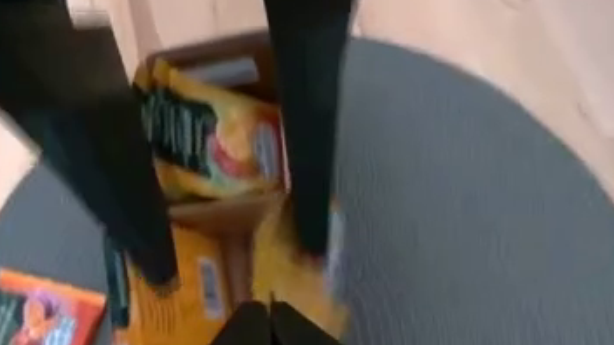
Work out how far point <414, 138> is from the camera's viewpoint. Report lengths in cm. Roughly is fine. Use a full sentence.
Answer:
Point <414, 138> lies at roughly 32 centimetres from the camera.
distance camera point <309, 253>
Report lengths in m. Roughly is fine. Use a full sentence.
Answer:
Measured from the camera, point <309, 253> is 0.13 metres away.
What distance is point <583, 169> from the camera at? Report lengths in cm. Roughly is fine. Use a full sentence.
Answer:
Along the camera's viewing axis, point <583, 169> is 30 centimetres out.
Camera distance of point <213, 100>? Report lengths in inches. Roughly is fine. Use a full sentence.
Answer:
Point <213, 100> lies at roughly 11 inches from the camera.
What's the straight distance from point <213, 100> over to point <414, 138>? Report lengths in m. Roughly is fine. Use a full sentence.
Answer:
Taking depth into account, point <213, 100> and point <414, 138> are 0.11 metres apart.
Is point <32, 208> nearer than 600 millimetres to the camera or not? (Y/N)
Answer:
Y
